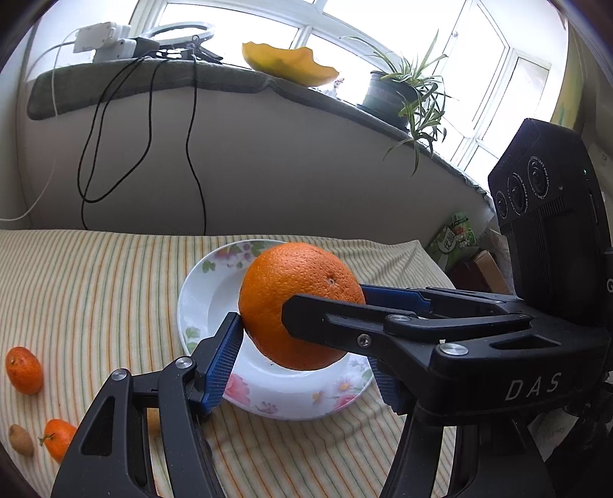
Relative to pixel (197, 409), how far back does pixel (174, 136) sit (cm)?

22.0 cm

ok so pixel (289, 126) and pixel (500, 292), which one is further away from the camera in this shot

pixel (500, 292)

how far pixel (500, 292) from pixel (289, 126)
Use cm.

80.8 cm

